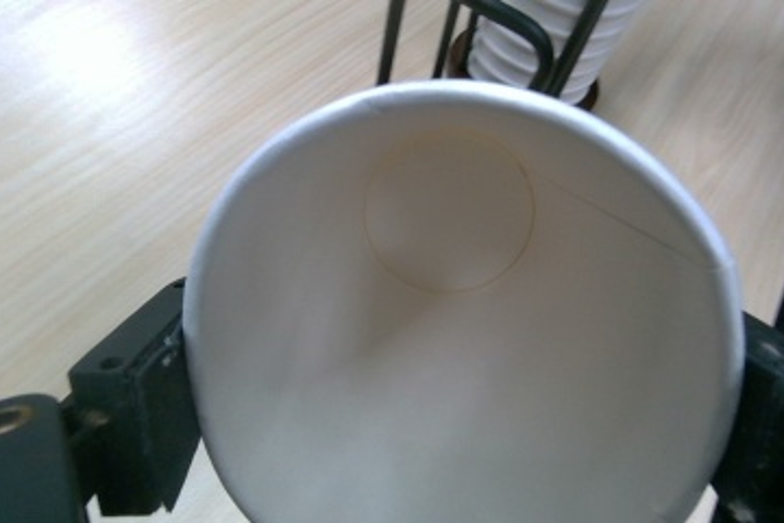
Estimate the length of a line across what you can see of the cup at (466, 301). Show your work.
Physical span ≈ 8.0 cm
Edge pixels: (186, 301), (739, 301)
Span in the image = 739 - 186 = 553 px
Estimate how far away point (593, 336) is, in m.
0.09
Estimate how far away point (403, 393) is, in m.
0.11
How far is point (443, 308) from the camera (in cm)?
13.6
